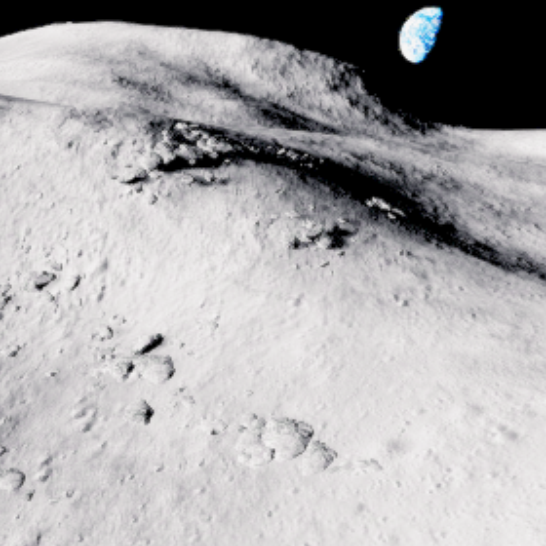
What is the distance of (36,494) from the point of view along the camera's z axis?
23.1m

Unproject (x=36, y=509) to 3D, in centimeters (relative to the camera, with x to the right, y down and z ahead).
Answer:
(-822, 830, 2225)

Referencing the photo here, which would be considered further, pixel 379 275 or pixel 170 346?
pixel 379 275

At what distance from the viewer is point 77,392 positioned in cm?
2933

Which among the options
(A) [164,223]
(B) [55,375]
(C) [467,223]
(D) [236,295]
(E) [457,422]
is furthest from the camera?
(C) [467,223]

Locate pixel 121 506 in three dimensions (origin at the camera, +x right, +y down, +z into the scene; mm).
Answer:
(-5163, 8055, 21790)

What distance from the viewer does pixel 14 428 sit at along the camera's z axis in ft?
89.1

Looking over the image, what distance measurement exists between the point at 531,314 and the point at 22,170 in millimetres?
33962

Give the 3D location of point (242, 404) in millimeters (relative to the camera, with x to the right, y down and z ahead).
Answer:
(-1234, 5639, 26719)

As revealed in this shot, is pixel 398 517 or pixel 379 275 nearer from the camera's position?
pixel 398 517

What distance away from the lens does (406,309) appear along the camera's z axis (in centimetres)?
3179

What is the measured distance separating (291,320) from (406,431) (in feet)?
36.6

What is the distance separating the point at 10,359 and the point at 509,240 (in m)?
40.3

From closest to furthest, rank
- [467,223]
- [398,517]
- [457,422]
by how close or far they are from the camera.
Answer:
[398,517], [457,422], [467,223]

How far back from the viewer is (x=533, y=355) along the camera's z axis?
2533cm

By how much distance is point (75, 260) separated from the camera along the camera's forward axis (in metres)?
38.0

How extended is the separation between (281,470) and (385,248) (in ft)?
69.2

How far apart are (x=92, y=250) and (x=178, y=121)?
18815 millimetres

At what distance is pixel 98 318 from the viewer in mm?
34330

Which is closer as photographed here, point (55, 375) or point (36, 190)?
point (55, 375)

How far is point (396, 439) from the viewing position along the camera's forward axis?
2194 cm

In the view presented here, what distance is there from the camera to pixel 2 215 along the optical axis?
1603 inches

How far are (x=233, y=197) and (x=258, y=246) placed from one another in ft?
20.1
